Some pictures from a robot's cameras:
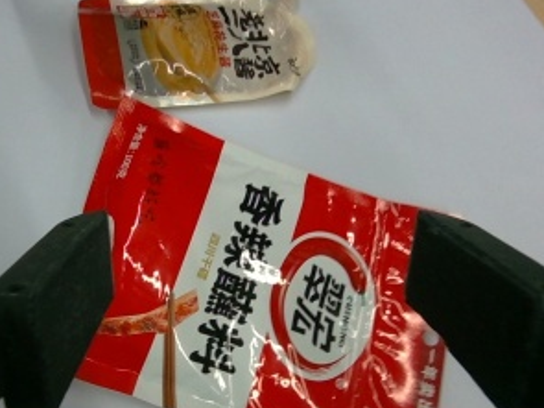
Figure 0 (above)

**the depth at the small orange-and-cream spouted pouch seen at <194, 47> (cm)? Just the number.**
25.6

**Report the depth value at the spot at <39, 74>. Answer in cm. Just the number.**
23.7

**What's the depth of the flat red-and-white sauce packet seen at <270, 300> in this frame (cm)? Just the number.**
22.7

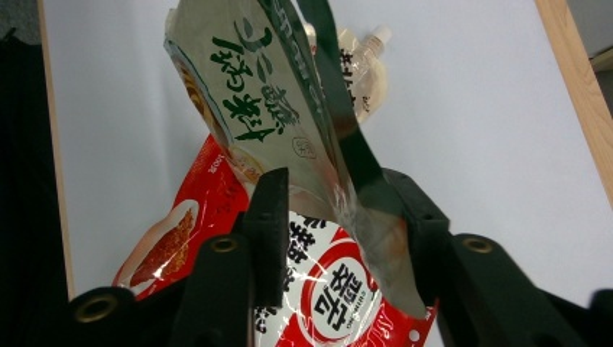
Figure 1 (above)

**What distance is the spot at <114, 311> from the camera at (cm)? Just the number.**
5.6

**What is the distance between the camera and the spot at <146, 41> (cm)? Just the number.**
25.2

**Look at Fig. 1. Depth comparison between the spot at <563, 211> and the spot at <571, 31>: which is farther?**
spot at <571, 31>

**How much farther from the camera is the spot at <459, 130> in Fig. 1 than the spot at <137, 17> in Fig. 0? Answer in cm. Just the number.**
5.6

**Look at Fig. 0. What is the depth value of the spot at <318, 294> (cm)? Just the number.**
23.8

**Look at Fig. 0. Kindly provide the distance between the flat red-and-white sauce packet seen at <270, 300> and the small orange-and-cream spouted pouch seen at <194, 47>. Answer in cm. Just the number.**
16.6

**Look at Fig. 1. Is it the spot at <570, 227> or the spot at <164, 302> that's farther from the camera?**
spot at <570, 227>

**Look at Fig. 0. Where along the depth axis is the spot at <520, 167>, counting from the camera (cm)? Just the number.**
32.2

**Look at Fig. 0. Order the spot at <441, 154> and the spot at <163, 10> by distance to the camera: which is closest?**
spot at <163, 10>

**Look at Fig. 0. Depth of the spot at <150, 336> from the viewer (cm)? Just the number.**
19.4

